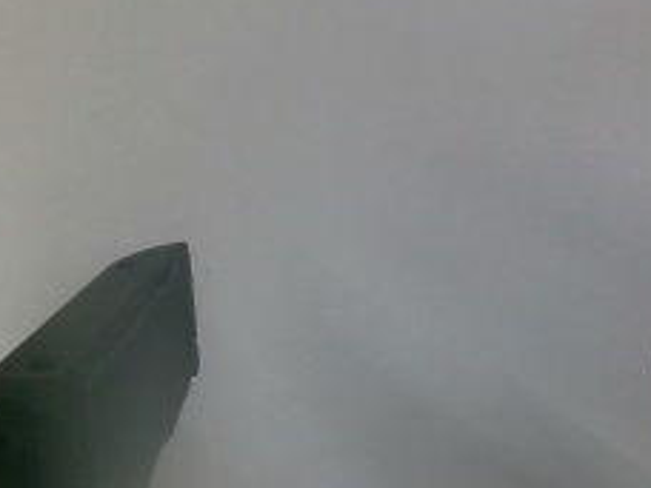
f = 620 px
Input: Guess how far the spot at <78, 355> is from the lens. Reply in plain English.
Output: Close to 69 mm.
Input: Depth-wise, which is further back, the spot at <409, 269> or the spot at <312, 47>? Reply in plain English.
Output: That's the spot at <312, 47>.
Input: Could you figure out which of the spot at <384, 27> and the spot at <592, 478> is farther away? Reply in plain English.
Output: My answer is the spot at <384, 27>.
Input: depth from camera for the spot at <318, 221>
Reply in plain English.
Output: About 168 mm from the camera.
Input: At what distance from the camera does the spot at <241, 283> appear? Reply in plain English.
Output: I'd say 159 mm.
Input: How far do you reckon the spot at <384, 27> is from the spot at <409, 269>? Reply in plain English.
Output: It's about 100 mm.
